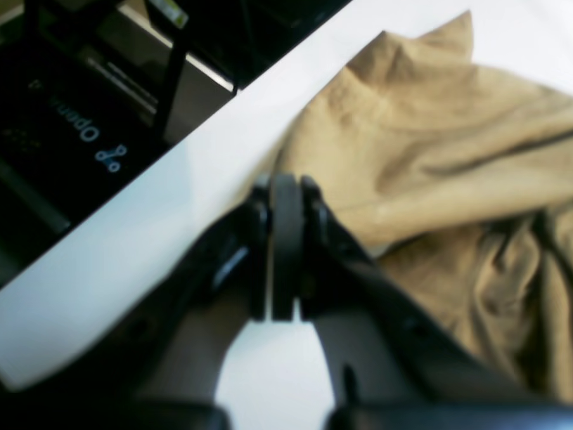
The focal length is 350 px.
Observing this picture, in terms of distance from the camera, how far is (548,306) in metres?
0.250

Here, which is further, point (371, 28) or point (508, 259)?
point (371, 28)

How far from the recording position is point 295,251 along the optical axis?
0.317ft

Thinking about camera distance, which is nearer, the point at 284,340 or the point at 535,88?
the point at 284,340

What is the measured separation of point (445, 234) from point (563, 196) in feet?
0.331

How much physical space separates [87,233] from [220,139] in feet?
0.420

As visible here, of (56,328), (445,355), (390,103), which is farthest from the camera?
(390,103)

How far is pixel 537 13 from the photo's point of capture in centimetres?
42.3

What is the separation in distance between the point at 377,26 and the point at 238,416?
1.314 feet

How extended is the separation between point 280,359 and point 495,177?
0.702 feet

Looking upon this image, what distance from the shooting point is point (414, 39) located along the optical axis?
369 millimetres

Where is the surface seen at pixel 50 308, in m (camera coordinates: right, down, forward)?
(-0.159, 0.063, 0.225)

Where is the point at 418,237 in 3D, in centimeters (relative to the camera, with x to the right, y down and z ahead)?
(10.1, 1.7, 26.7)

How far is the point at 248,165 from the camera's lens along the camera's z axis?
0.943ft

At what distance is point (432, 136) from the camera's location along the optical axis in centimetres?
30.8

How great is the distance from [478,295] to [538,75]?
10.65 inches

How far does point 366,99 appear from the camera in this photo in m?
0.316

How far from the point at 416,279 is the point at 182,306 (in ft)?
0.734

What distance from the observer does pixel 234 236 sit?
0.292 feet

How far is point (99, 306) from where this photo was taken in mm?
229

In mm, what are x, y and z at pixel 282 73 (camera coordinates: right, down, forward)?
(-4, -139, 340)

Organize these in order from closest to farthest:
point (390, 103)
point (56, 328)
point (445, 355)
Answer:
point (445, 355) → point (56, 328) → point (390, 103)
